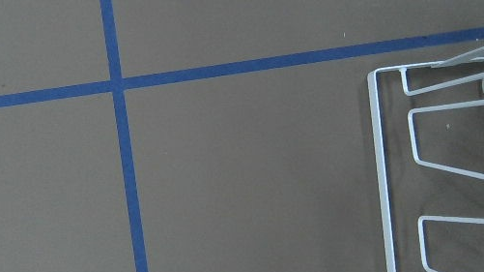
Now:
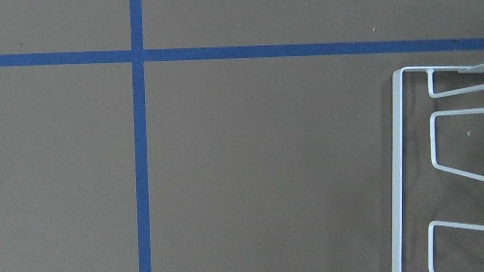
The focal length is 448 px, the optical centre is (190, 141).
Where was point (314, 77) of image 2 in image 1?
[291, 88]
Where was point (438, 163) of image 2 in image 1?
[420, 159]
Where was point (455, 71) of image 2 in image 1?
[428, 67]
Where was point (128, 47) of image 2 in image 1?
[107, 78]
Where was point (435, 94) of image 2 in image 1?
[410, 92]
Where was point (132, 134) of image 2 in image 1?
[120, 161]
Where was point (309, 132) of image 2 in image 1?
[291, 141]
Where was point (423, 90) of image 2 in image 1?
[398, 89]
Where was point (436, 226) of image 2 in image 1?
[425, 221]
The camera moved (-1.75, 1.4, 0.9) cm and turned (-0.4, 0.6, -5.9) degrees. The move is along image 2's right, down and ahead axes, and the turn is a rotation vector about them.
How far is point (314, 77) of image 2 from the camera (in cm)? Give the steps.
Same point in image 1: (291, 88)
Lens distortion: small
Corrected for the turn = (291, 88) rotated by (0.4, -0.6, 5.9) degrees = (291, 95)
Disparity in x = 291 − 314 = -23 px
Pixels from centre = 291 − 190 = 101 px
Depth = (focal length × move right − pixels from centre × move ahead) / disparity = (448 × (-1.75) − 101 × 0.9) / (-23) = (-784 − 90.9) / (-23) = -874.9 / (-23) = 38.0 cm
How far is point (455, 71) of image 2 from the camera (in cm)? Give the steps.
Same point in image 1: (428, 67)
Lens distortion: small
Corrected for the turn = (428, 67) rotated by (0.4, -0.6, 5.9) degrees = (429, 89)
Disparity in x = 429 − 455 = -26 px
Pixels from centre = 429 − 190 = 239 px
Depth = (focal length × move right − pixels from centre × move ahead) / disparity = (448 × (-1.75) − 239 × 0.9) / (-26) = (-784 − 215.1) / (-26) = -999.1 / (-26) = 38.4 cm
